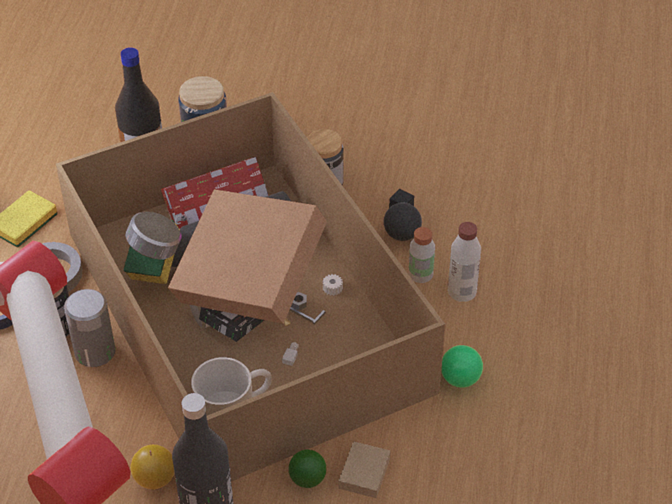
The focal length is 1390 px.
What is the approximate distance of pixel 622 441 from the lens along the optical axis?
2.137 meters

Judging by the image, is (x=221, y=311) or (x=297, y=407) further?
(x=221, y=311)

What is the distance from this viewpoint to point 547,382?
221.5cm

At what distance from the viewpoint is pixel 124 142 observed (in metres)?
2.356

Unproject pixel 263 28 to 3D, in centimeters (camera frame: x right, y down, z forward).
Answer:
(-14.8, -45.5, 284.2)

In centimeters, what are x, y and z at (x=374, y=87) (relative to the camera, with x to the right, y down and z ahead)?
(7.4, -32.0, 271.4)

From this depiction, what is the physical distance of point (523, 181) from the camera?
253.1cm

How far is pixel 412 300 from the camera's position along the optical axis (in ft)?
7.038

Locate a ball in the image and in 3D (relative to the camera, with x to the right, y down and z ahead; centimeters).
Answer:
(401,221), at (11.3, -5.2, 238.2)

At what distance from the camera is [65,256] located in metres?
2.389

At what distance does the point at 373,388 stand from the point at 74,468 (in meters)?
0.611

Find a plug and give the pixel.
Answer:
(291, 354)

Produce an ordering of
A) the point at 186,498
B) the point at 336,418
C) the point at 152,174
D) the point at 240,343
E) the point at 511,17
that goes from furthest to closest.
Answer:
the point at 511,17 → the point at 152,174 → the point at 240,343 → the point at 336,418 → the point at 186,498

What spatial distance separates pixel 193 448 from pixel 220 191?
517 millimetres

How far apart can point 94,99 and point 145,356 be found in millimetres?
723

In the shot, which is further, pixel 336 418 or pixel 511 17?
pixel 511 17

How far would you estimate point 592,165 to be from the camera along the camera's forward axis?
255.9 cm

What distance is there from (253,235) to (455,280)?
363mm

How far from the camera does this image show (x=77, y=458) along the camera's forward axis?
1618 mm
